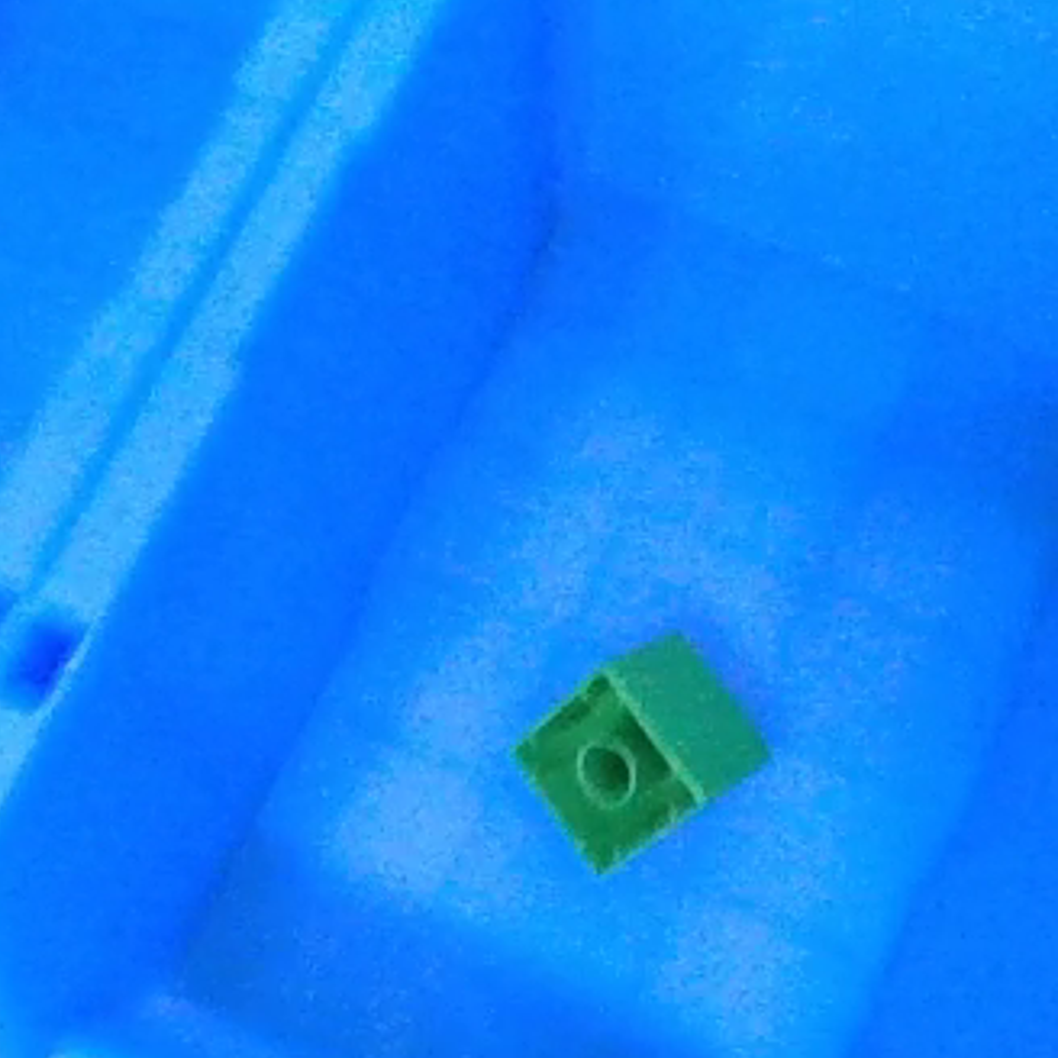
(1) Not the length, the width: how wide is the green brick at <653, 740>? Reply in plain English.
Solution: Roughly 40mm.
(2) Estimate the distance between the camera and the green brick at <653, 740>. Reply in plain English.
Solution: It's 239mm away.
